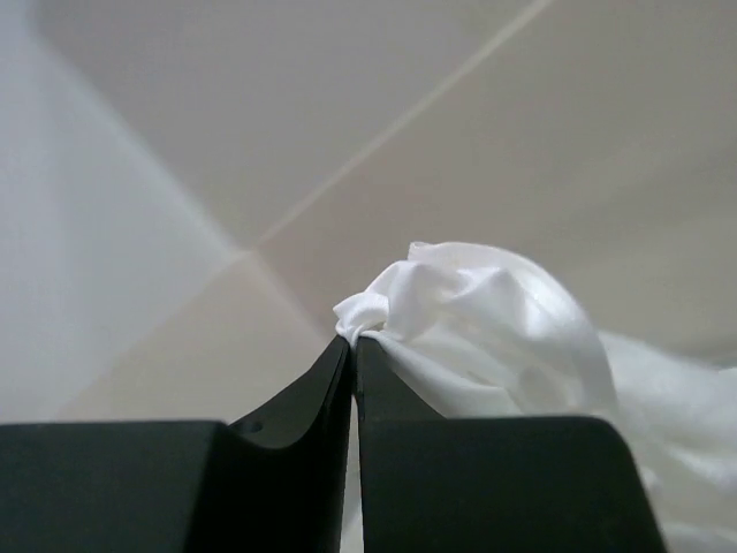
Which one is more in the foreground, the spot at (134, 387) or the spot at (416, 61)?
The spot at (416, 61).
The spot at (187, 252) is how far from the spot at (243, 249)? A rough figure will do.
About 116 mm.
Okay, the spot at (187, 252) versus the spot at (609, 184): which one's closer to the camera?
The spot at (609, 184).
In this picture, how far from the camera is the spot at (54, 116)? A rough figure will do.
About 839 mm.
What depth does the camera see the spot at (119, 161) at? A rough figure will do.
About 895 mm.
For this image, determine the depth of the spot at (243, 249). A rough figure will do.
About 988 mm.
